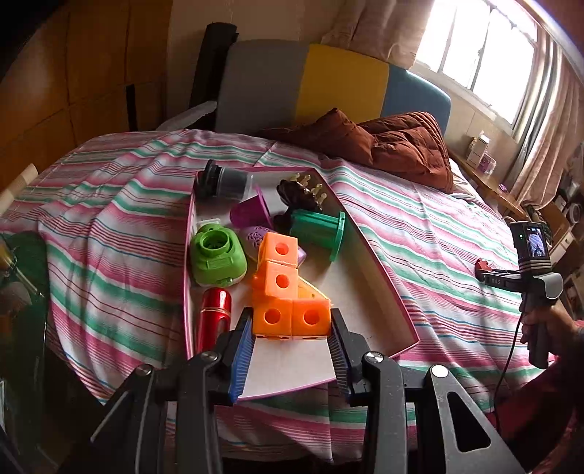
whats closer to the camera point (340, 119) or point (245, 64) point (340, 119)
How far is point (394, 99) from me, looking through this camera (cm)? approximately 76.7 centimeters
Which of these is closer to the viewer: point (371, 242) or point (215, 276)? point (215, 276)
Give the depth of point (130, 254) relative to the camera. Answer in cm. approximately 22.5 centimeters
Could you check if point (350, 122) is closer to the camera than 100 centimeters? yes
How far do you reckon point (245, 64) is from point (215, 276) (cm)? approximately 106.6 centimeters
What's the straight distance from point (394, 99) over to point (371, 242) (cm)? approximately 93.5 centimeters
